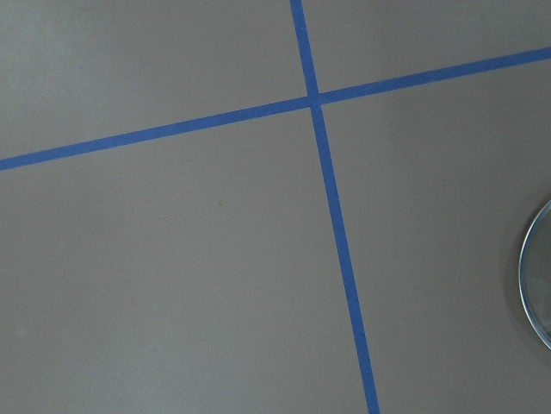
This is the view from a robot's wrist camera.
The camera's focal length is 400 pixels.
(1) Let me know the depth of the point at (255, 98).
A) 17.3 cm B) 36.1 cm
Solution: B) 36.1 cm
(2) Given 20 cm, is the point at (186, 159) nearer the camera than that?
A) Yes B) No
Solution: B) No
(3) What's the camera depth reading for the point at (324, 155)?
A) 9.9 cm B) 18.9 cm C) 35.9 cm D) 68.1 cm
Solution: C) 35.9 cm
